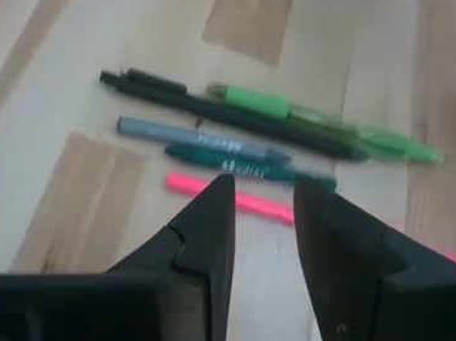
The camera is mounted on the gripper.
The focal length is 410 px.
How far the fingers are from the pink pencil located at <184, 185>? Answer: About 0.09 meters.
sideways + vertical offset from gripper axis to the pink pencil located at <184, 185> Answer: Left by 0.03 meters, then down by 0.04 meters.
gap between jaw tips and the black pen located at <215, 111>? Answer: About 0.11 meters.
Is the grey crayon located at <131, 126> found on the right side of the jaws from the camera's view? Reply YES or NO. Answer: NO.
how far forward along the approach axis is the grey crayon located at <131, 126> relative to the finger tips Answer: About 0.09 meters.
